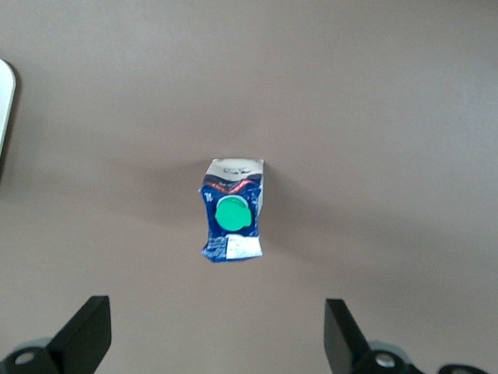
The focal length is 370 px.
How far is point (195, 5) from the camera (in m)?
0.507
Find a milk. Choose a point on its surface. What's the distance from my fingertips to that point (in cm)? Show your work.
Where the fingertips would meet: pixel (221, 307), depth: about 16.4 cm
Milk: pixel (234, 212), depth: about 35.0 cm
Ahead = object depth - fingertip depth = 35.0 - 16.4 = 18.6 cm
Right of the fingertips: about 0.1 cm
Down from the fingertips: about -2.4 cm
Straight-line distance = sqrt(ahead^2 + right^2 + down^2) = sqrt(18.6^2 + 0.1^2 + (-2.4)^2) = 18.8 cm
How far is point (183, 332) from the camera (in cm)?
59.7
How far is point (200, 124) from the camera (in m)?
0.535
